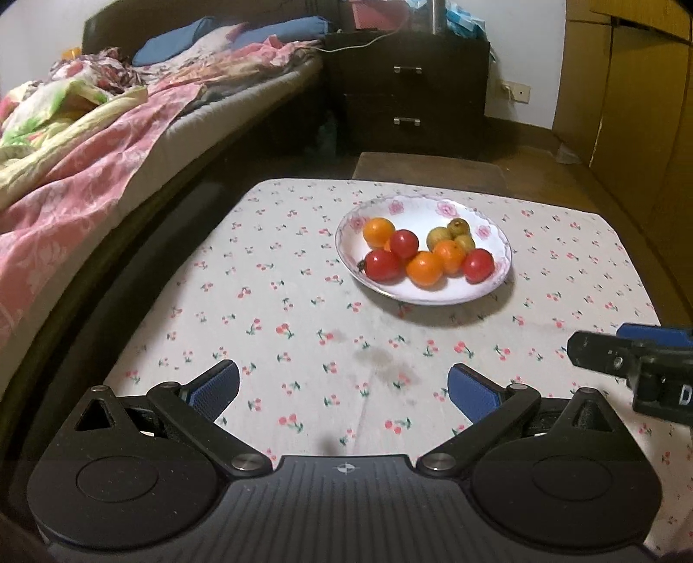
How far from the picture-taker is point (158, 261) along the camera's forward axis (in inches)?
13.37

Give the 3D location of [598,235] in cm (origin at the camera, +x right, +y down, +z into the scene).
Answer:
(37.3, -8.2, 36.6)

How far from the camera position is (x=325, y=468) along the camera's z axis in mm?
60

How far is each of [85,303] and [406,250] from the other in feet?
1.051

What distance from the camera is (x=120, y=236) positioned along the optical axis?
0.946 feet

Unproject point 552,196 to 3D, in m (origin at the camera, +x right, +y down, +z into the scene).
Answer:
(0.758, -0.346, 0.977)

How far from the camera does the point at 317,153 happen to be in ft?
3.298

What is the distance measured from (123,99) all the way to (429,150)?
1028 millimetres

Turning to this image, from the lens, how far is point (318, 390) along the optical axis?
0.249 metres

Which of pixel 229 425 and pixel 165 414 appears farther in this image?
pixel 229 425

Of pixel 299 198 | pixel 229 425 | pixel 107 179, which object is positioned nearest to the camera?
pixel 229 425

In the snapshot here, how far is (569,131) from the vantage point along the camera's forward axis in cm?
102.1

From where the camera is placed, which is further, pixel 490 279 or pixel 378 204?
pixel 378 204

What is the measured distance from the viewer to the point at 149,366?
26.1 cm

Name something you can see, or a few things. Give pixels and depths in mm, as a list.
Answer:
- dark two-drawer nightstand (407,95): 957 mm
- cherry-print tablecloth (303,329): 292 mm
- white flower-rimmed plate (494,225): 335 mm

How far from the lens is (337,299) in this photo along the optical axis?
1.037ft

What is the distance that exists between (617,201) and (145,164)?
1.222 metres

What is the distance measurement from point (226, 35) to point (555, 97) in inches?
57.92
